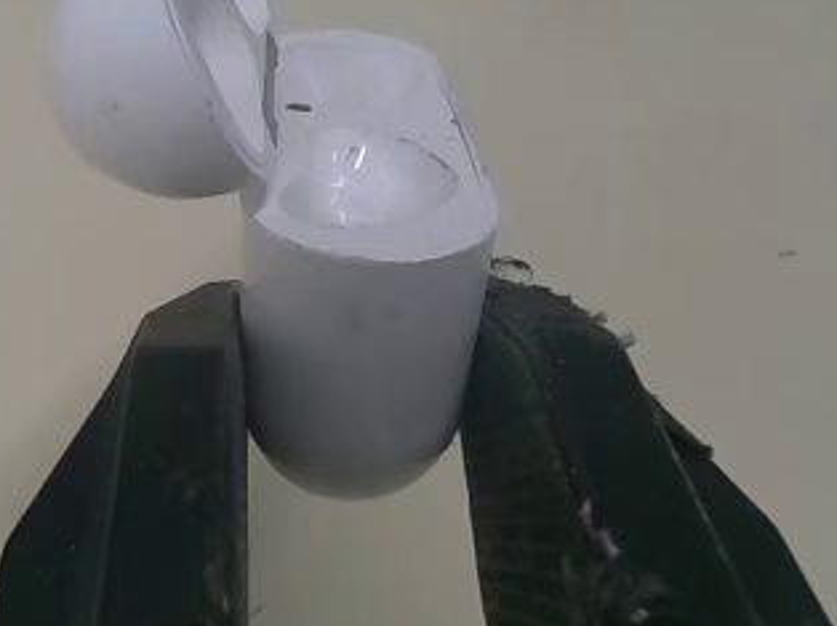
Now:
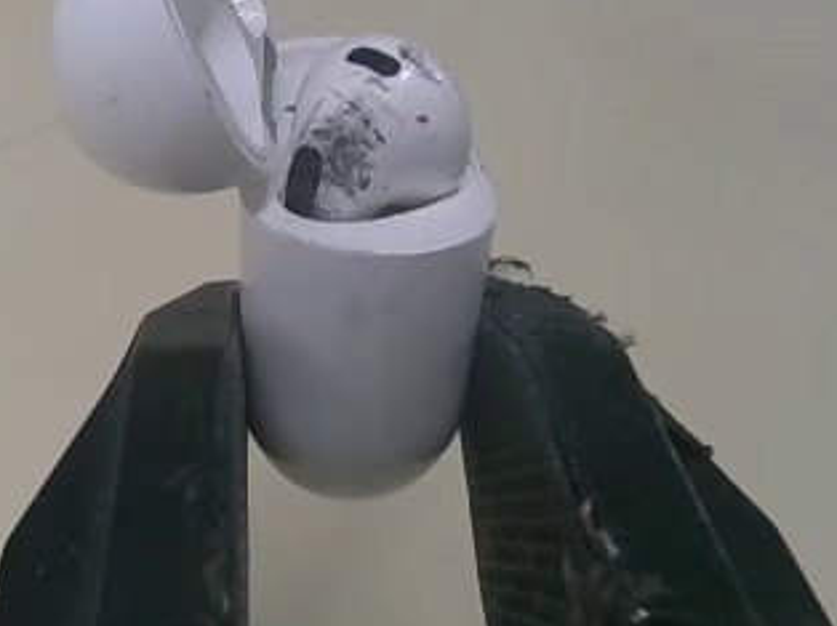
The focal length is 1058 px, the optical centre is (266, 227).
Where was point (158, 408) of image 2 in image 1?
on the gripper
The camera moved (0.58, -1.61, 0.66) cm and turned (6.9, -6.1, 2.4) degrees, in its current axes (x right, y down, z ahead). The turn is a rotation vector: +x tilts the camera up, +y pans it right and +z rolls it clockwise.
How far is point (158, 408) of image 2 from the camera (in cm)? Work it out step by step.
In image 1: it moves with the camera, so can't triangulate
Estimated depth: about 7.1 cm
